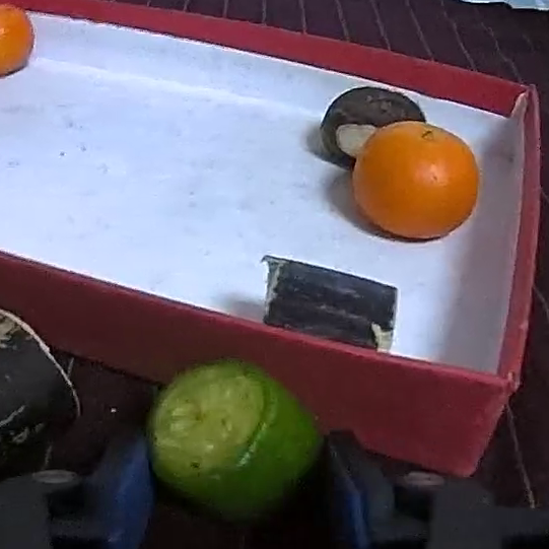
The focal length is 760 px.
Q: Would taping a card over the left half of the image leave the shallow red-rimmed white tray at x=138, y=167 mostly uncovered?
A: no
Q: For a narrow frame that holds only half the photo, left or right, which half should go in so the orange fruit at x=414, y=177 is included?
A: right
